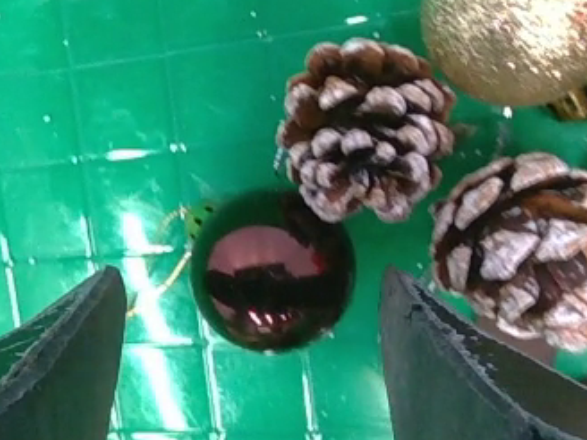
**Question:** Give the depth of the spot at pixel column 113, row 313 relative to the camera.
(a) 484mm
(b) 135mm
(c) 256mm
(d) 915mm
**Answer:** (b) 135mm

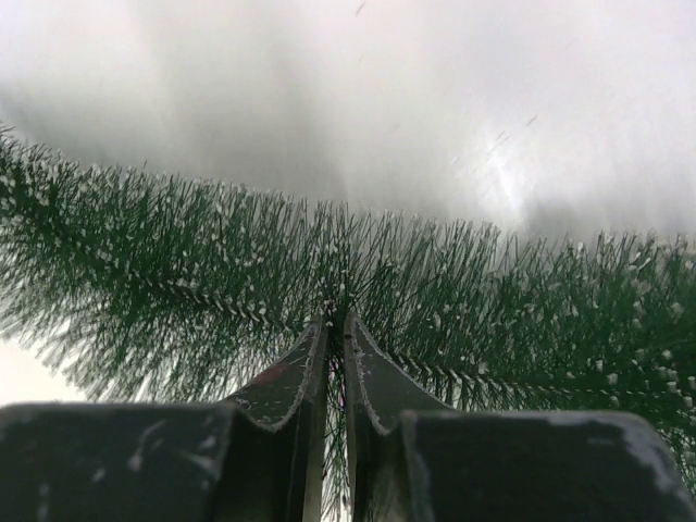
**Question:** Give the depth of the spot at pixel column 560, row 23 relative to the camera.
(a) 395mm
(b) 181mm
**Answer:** (b) 181mm

